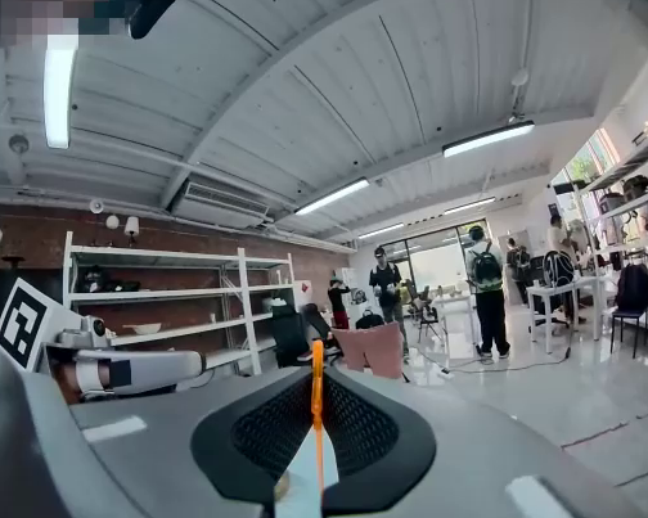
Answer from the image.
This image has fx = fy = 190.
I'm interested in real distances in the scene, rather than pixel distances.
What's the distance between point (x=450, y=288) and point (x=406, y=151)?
4.18 m

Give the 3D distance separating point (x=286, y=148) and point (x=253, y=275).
2.20 m

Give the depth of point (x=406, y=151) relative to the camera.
2.36 m

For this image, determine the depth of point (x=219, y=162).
2.08 m

